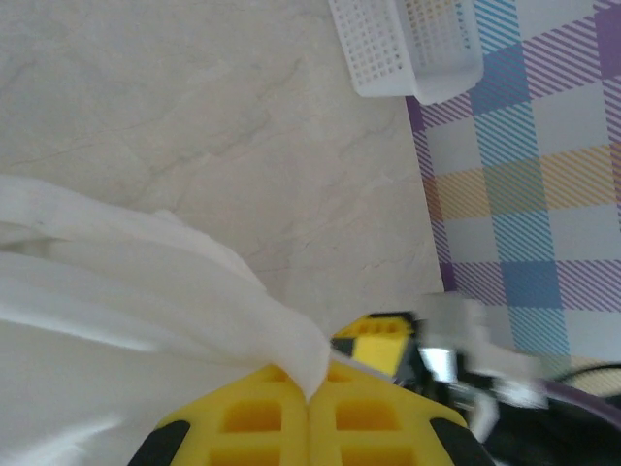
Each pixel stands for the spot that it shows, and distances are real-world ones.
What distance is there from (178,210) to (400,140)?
40.0 cm

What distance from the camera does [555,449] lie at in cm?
21.9

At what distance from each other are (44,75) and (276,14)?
0.858 feet

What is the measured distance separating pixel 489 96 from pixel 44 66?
0.603 metres

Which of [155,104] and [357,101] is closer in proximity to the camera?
[155,104]

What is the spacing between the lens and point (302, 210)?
1.441 feet

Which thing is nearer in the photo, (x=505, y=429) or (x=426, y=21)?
(x=505, y=429)

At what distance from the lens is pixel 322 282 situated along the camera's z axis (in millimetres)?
456

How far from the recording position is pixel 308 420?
0.208 ft

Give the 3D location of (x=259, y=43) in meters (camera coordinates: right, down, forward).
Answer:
(-0.049, -0.206, 0.408)

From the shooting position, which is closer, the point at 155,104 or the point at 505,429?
the point at 505,429

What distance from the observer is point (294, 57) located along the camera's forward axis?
17.54 inches

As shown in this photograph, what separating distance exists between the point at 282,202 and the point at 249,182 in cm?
4.8

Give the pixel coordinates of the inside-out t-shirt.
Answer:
(146, 291)

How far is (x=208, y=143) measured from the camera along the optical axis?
356 millimetres

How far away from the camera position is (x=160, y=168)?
32.3 centimetres

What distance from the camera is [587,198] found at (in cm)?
56.6

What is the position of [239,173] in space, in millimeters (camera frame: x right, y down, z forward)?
(-65, -61, 380)
